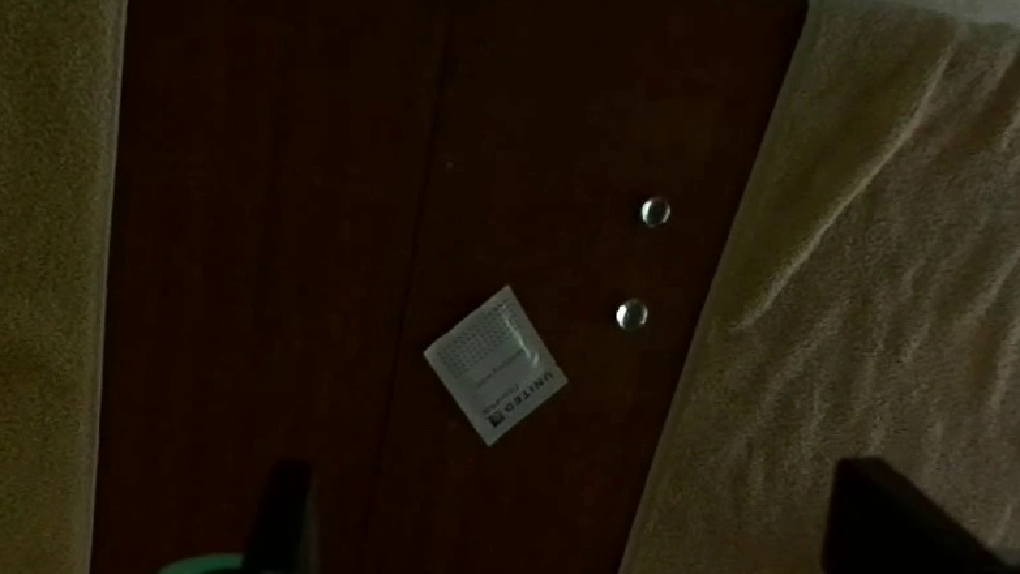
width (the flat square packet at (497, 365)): 6.3 cm
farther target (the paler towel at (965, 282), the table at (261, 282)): The paler towel
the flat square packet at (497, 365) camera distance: 56.4 cm
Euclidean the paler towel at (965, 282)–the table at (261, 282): 50.2 cm
